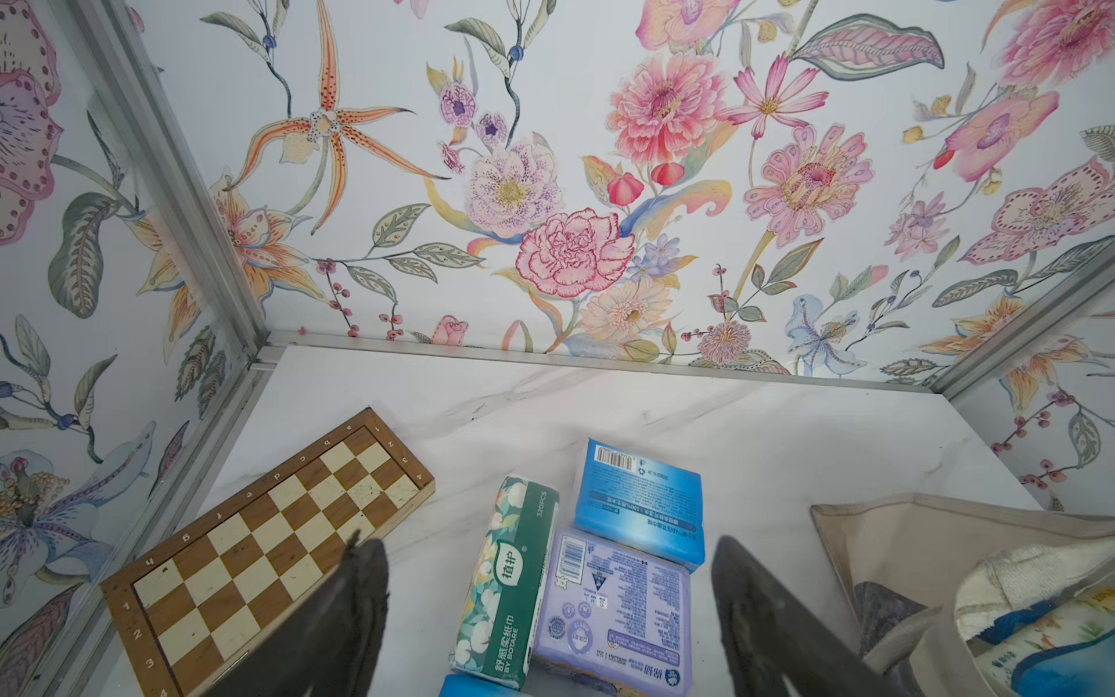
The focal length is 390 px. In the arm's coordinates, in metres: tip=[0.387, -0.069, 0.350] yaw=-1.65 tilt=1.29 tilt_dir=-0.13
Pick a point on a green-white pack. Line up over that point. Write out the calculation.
Green-white pack: pixel (509, 580)
Spot straight below the gripper: below the picture
Offset right in the picture: about 0.010 m
Offset up in the picture: about 0.068 m
Picture right, in the arm's axes = (cos(yaw), sin(yaw)) = (cos(-1.65), sin(-1.65)) = (-0.079, -0.997)
Picture up, in the arm's axes = (-sin(yaw), cos(yaw)) = (0.997, -0.079)
Move = offset right * picture right + offset up * picture up = 0.010 * (-0.079, -0.997) + 0.068 * (0.997, -0.079) = (0.067, -0.015) m
New position = tip + move = (0.387, -0.069) + (0.067, -0.015) = (0.454, -0.084) m
Distance to move = sqrt(0.067^2 + (-0.015)^2) = 0.069 m
Lined up to begin with (within 0.02 m)? 0.069 >= 0.02, so no
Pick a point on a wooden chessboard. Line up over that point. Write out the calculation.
Wooden chessboard: pixel (261, 542)
Spot straight below the gripper: below the picture
Offset right in the picture: about -0.210 m
Offset up in the picture: about 0.103 m
Picture right, in the arm's axes = (cos(yaw), sin(yaw)) = (cos(-1.65), sin(-1.65)) = (-0.079, -0.997)
Picture up, in the arm's axes = (-sin(yaw), cos(yaw)) = (0.997, -0.079)
Move = offset right * picture right + offset up * picture up = -0.210 * (-0.079, -0.997) + 0.103 * (0.997, -0.079) = (0.119, 0.201) m
New position = tip + move = (0.387, -0.069) + (0.119, 0.201) = (0.506, 0.132) m
Distance to move = sqrt(0.119^2 + 0.201^2) = 0.234 m
Lined up to begin with (within 0.02 m)? 0.234 >= 0.02, so no
